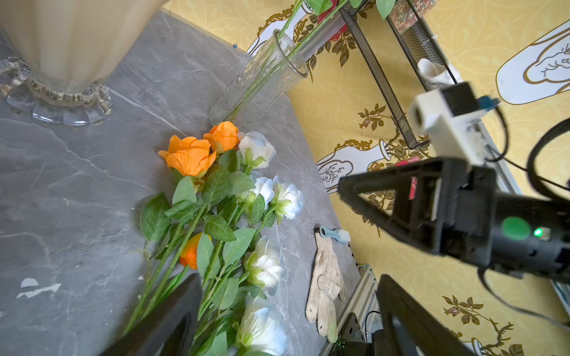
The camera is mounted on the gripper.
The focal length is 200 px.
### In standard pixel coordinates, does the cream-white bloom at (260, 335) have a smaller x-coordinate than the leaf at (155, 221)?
no

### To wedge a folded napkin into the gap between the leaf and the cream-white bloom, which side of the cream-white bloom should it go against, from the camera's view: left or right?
left

